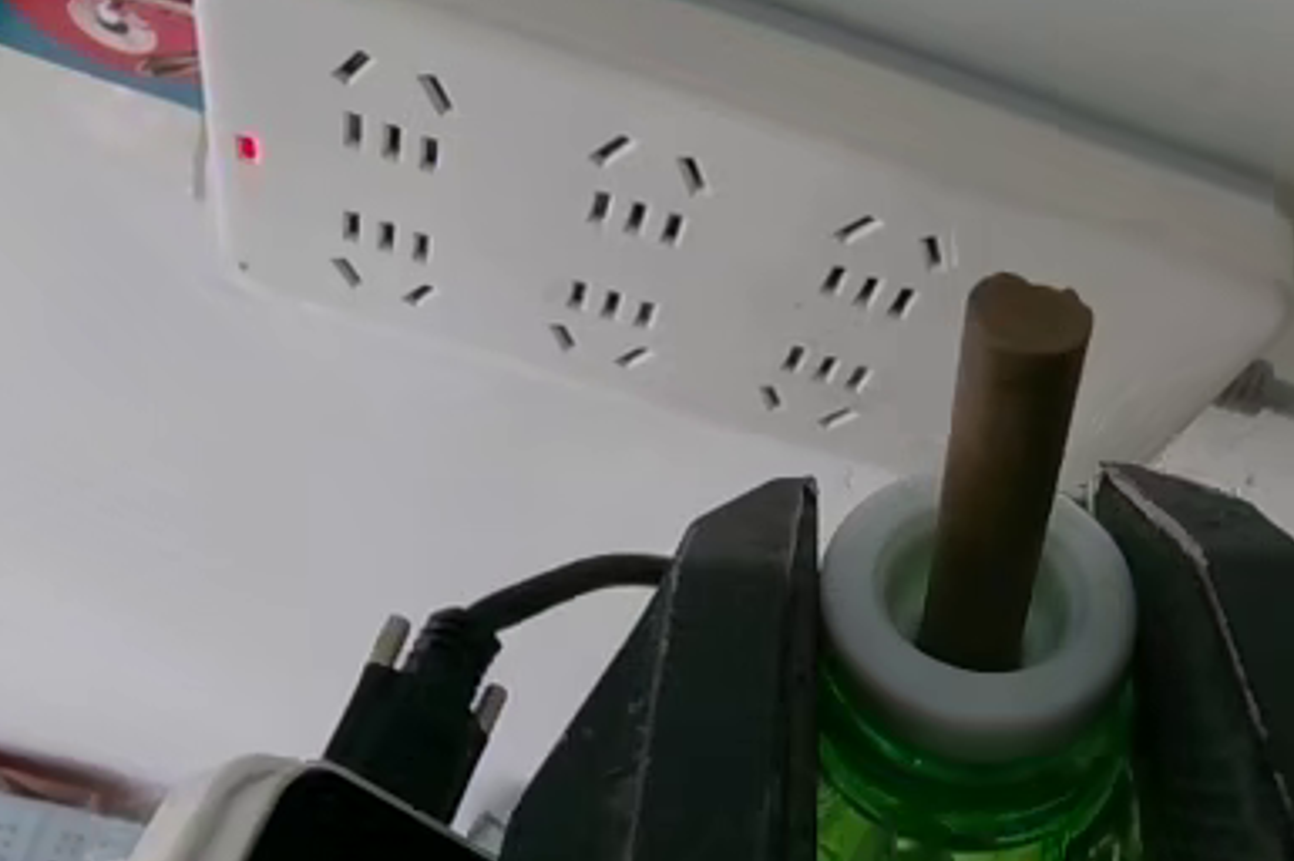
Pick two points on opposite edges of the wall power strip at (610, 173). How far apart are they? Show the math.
Physical span ≈ 18.1 cm
Edges: (201, 43), (1238, 375)
Span in the image = √((1238 - 201)² + (375 - 43)²) = 1089 px
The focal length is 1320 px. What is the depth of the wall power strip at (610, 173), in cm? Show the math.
Depth = focal length · physical span / span in the image = 1320 · 18.1 / 1089 = 21.9 cm
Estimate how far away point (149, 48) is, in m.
0.24
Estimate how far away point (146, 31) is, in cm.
23.9
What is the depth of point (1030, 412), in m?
0.07
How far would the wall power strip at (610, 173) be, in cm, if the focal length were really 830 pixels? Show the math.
Depth = focal length · physical span / span in the image = 830 · 18.1 / 1089 = 13.8 cm
